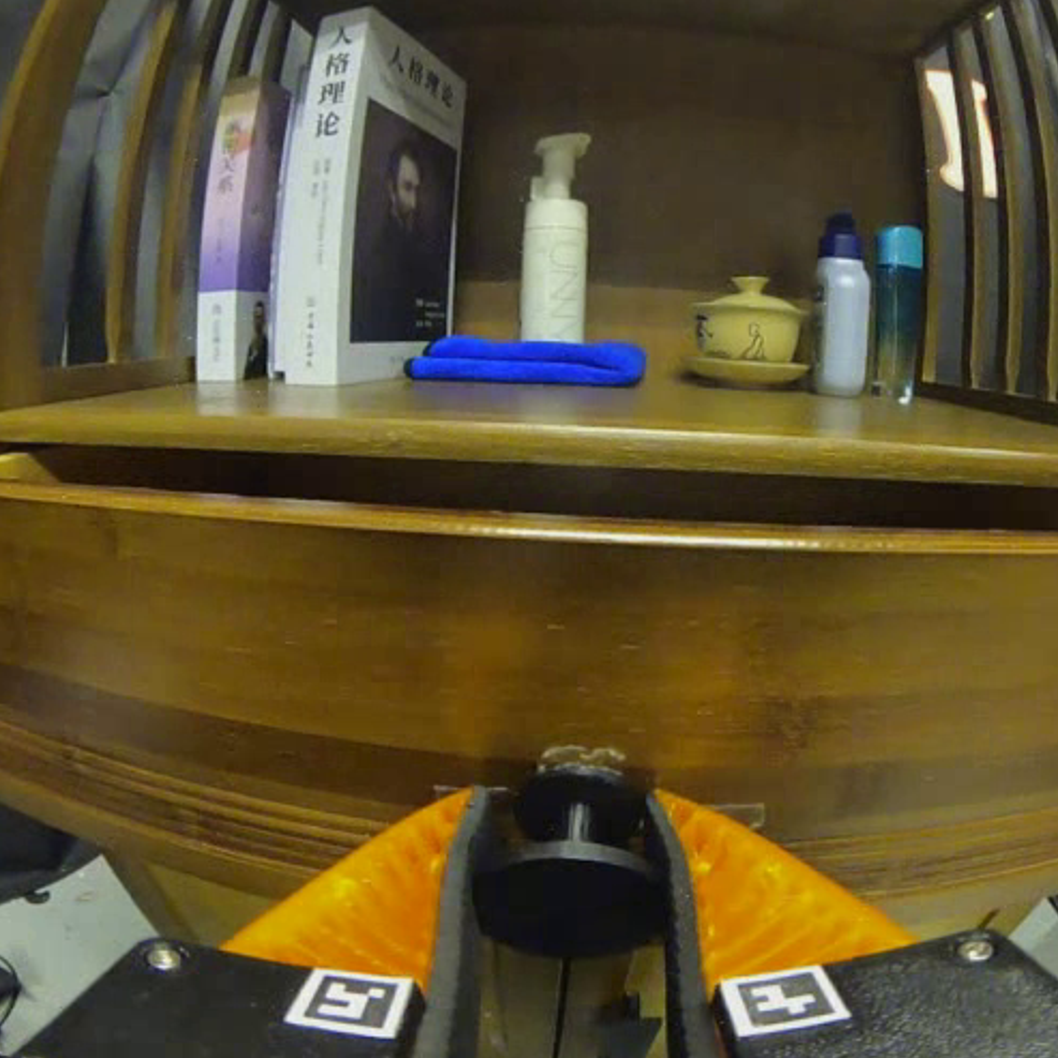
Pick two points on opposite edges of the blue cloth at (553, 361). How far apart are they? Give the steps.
Real span ≈ 13.3 cm
Edges: (415, 358), (644, 364)
Apparent span = √((644 − 415)² + (364 − 358)²) = 229 px
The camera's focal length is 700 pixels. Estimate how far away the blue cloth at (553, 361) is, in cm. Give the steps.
Depth = focal length × real span / apparent span = 700 × 13.3 / 229 = 40.7 cm
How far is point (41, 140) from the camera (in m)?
0.20
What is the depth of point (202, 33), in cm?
28.7
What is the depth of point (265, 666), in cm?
13.4
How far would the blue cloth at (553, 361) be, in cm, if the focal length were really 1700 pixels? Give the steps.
Depth = focal length × real span / apparent span = 1700 × 13.3 / 229 = 98.7 cm
